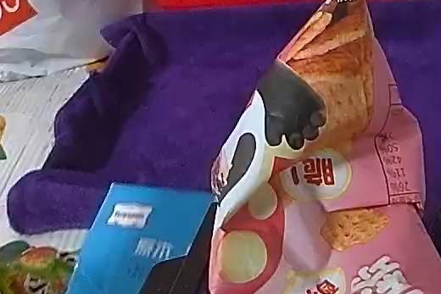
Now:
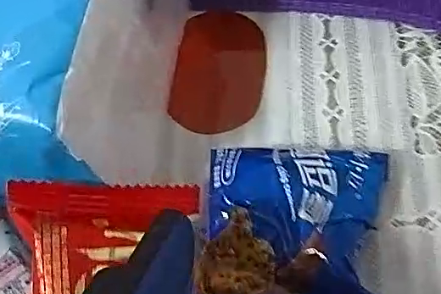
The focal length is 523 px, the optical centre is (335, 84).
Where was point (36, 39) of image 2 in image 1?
out of view
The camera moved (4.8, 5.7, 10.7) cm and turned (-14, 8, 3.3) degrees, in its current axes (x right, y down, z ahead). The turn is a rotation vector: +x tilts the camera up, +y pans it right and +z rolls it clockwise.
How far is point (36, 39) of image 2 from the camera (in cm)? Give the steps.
In image 1: out of view, so can't triangulate
Depth by eye ≈ 11.7 cm
